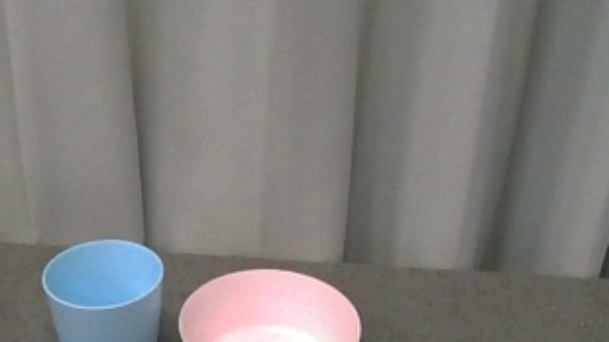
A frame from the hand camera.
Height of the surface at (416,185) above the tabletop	6.7 cm
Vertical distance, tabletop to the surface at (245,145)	10.3 cm
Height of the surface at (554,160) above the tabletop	8.6 cm
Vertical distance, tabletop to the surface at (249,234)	2.0 cm
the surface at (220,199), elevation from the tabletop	5.1 cm
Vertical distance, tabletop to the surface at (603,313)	0.0 cm
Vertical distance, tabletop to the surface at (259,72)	16.5 cm
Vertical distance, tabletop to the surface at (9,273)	0.0 cm
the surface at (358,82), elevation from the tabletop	14.6 cm
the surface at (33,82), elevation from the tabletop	15.5 cm
